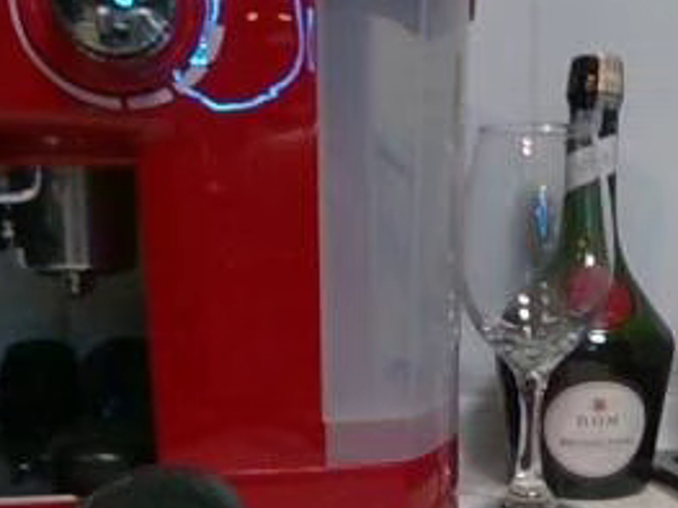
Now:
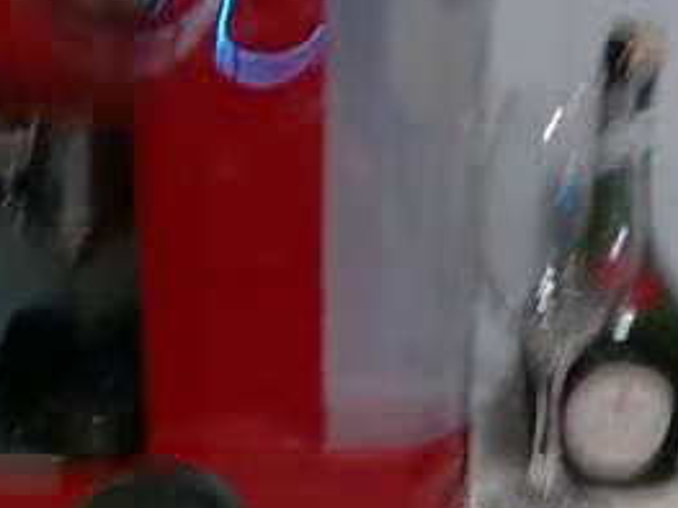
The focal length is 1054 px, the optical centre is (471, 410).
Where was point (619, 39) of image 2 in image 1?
[584, 68]
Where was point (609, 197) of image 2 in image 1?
[579, 216]
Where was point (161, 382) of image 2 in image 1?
[166, 409]
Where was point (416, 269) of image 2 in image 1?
[403, 294]
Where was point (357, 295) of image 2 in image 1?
[349, 320]
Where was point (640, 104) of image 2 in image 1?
[605, 130]
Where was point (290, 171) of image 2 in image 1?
[283, 206]
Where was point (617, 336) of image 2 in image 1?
[591, 348]
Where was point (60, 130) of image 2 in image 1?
[60, 175]
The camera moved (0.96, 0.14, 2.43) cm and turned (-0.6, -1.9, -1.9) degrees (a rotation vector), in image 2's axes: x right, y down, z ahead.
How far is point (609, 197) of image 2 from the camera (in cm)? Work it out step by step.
Match in image 1: (579, 216)
Lens distortion: small
Corrected for the turn = (579, 216) rotated by (0.6, 1.9, 1.9) degrees = (621, 208)
Disparity in x = 621 - 609 = 12 px
Pixels from centre = 621 - 471 = 150 px
Depth = (focal length * move right - pixels from centre * move ahead) / disparity = (1054 * 0.96 - 150 * 2.43) / 12 = (1011.84 - 364.5) / 12 = 647.34 / 12 = 53.9 cm
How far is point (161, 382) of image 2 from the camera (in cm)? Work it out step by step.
Match in image 1: (166, 409)
Lens distortion: small
Corrected for the turn = (166, 409) rotated by (0.6, 1.9, 1.9) degrees = (204, 389)
Disparity in x = 204 - 161 = 43 px
Pixels from centre = 204 - 471 = -267 px
Depth = (focal length * move right - pixels from centre * move ahead) / disparity = (1054 * 0.96 - (-267) * 2.43) / 43 = (1011.84 - (-648.81)) / 43 = 1660.65 / 43 = 38.6 cm
